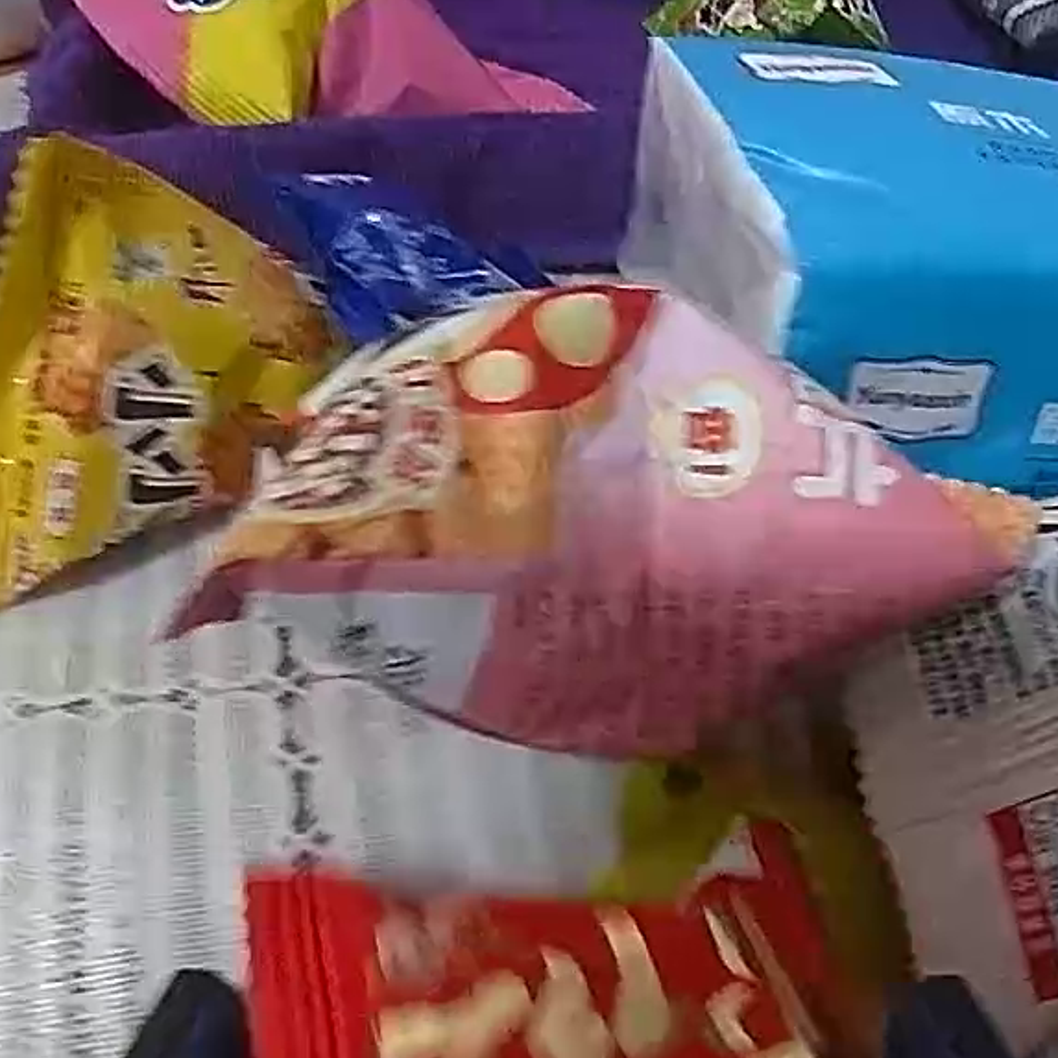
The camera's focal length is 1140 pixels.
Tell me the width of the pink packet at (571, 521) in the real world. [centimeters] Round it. 7cm
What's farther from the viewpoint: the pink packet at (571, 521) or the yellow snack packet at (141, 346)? The yellow snack packet
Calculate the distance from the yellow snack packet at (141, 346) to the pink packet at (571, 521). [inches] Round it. 3in
